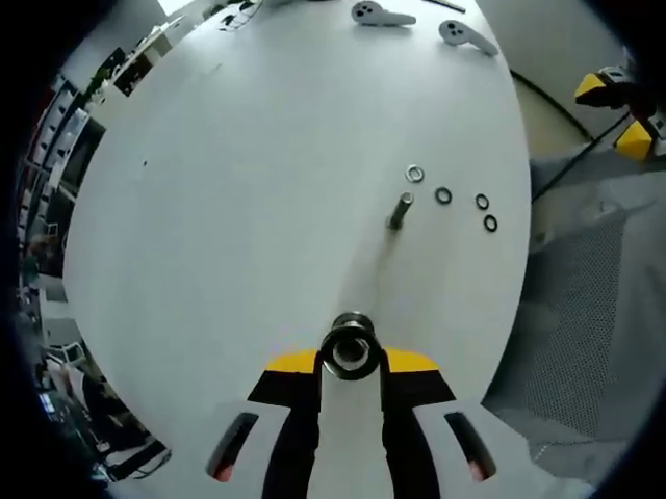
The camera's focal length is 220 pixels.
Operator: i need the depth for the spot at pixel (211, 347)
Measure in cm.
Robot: Around 19.8 centimeters
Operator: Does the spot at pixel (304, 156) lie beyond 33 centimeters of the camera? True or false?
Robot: False
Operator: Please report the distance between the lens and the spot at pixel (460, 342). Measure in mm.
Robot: Around 187 millimeters
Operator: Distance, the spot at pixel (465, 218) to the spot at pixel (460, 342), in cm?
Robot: Around 12.6 centimeters
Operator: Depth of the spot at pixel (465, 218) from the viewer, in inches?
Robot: Around 8.0 inches
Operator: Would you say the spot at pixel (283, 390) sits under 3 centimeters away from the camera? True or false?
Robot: False
